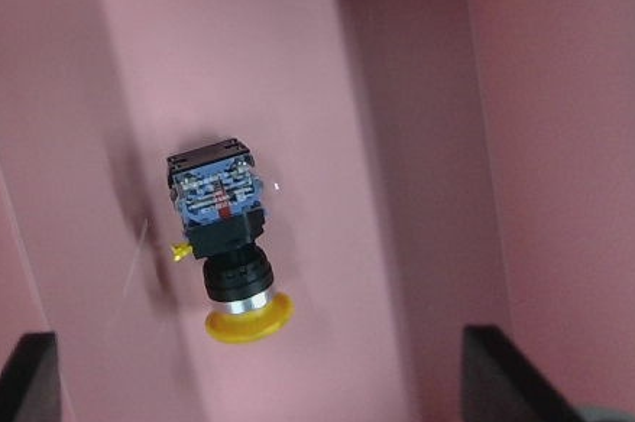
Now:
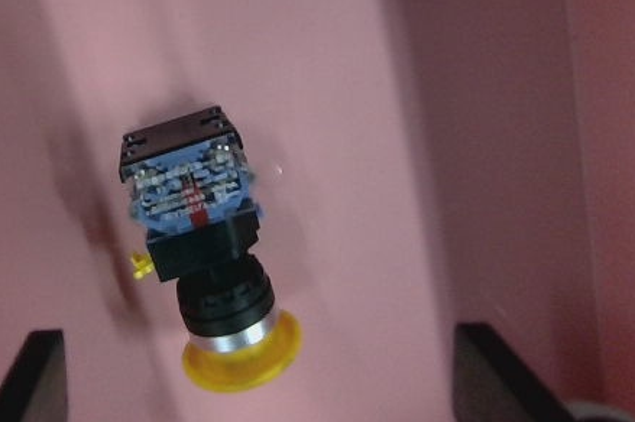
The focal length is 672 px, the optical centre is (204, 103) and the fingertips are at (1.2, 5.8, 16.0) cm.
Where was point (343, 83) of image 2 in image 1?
[323, 124]
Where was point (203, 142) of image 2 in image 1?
[228, 158]
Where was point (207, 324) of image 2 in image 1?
[226, 291]
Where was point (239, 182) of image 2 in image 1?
[253, 188]
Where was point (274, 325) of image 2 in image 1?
[273, 297]
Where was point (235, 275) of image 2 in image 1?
[247, 256]
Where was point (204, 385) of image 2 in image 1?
[221, 339]
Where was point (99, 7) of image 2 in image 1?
[155, 67]
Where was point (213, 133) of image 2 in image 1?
[235, 153]
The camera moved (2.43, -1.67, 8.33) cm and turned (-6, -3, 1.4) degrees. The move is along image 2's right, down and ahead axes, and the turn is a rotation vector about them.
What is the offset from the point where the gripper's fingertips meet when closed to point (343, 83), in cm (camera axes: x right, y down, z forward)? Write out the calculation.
Match in image 1: (323, 124)
Lens distortion: small
Corrected for the turn = (323, 124) rotated by (6, 3, -1.4) degrees = (360, 50)
Shift in y = 50 - 83 = -33 px
Pixels from centre = 50 - 103 = -53 px
Depth = (focal length * move down - pixels from centre * move ahead) / shift = (672 * (-1.67) - (-53) * 8.33) / (-33) = (-1122.24 - (-441.49)) / (-33) = -680.75 / (-33) = 20.6 cm
Right of the camera = (x - centre x) * depth / focal length = (343 - 204) * 20.6 / 672 = 4.3 cm
Down from the camera = (y - centre y) * depth / focal length = (83 - 103) * 20.6 / 672 = -0.6 cm
From the fingertips = (right, down, depth) - fingertips = (4.3, -0.6, 20.6) - (1.2, 5.8, 16.0) = (3.1, -6.4, 4.6) cm
Between the fingers? no
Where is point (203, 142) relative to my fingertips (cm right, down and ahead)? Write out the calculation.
Match in image 1: (228, 158)
Lens distortion: small
Corrected for the turn = (228, 158) rotated by (6, 3, -1.4) degrees = (264, 87)
Shift in x = 264 - 203 = 61 px
Pixels from centre = 264 - 204 = 60 px
Depth = (focal length * move right - pixels from centre * move ahead) / shift = (672 * 2.43 - 60 * 8.33) / 61 = (1632.96 - 499.8) / 61 = 1133.16 / 61 = 18.6 cm
Right of the camera = (x - centre x) * depth / focal length = (203 - 204) * 18.6 / 672 = 0.0 cm
Down from the camera = (y - centre y) * depth / focal length = (142 - 103) * 18.6 / 672 = 1.1 cm
From the fingertips = (right, down, depth) - fingertips = (0.0, 1.1, 18.6) - (1.2, 5.8, 16.0) = (-1.2, -4.7, 2.6) cm
Between the fingers? no
